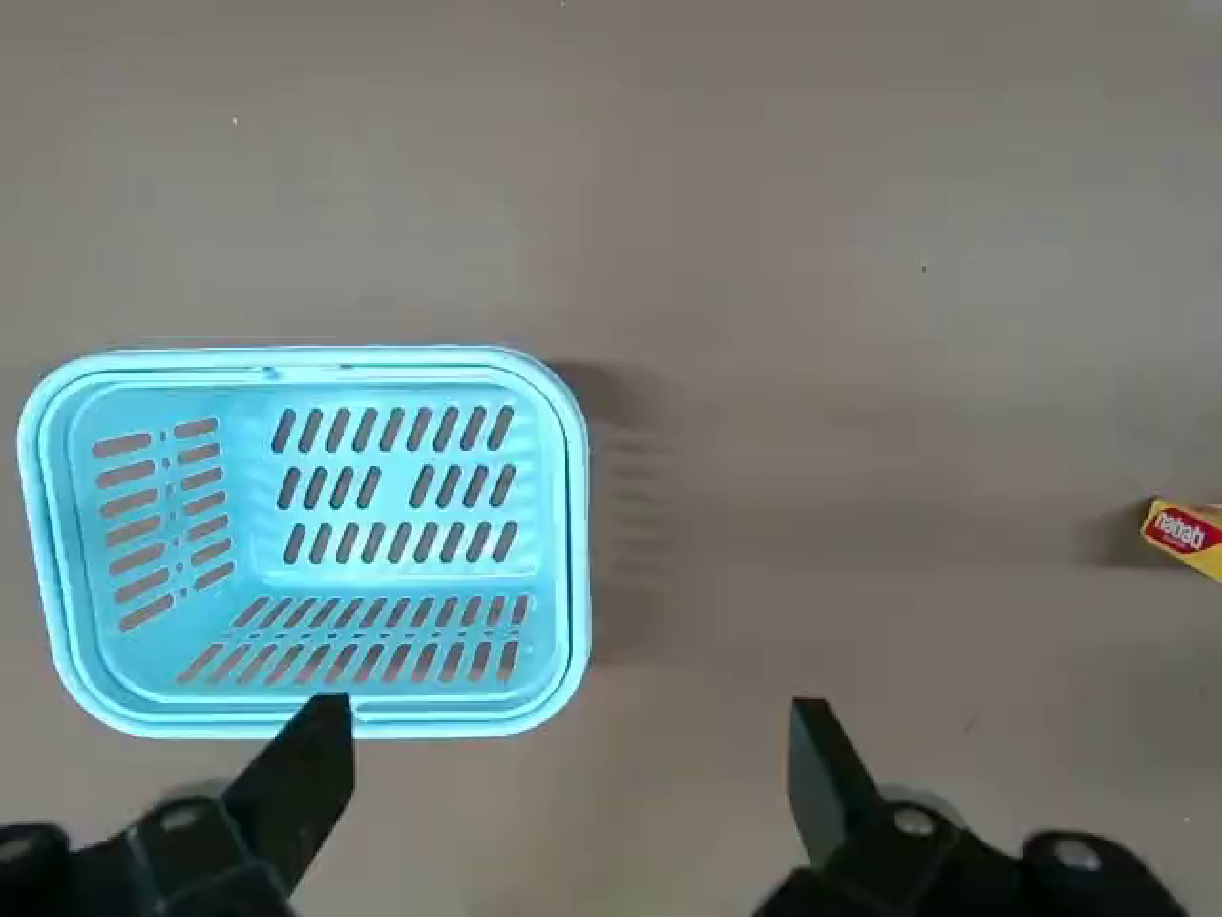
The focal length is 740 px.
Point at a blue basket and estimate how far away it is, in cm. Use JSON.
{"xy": [273, 526], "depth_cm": 60.9}
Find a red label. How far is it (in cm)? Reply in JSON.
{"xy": [1177, 530], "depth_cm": 57.9}
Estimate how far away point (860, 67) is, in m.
0.545
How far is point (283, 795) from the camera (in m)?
0.112
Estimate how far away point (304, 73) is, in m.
0.544
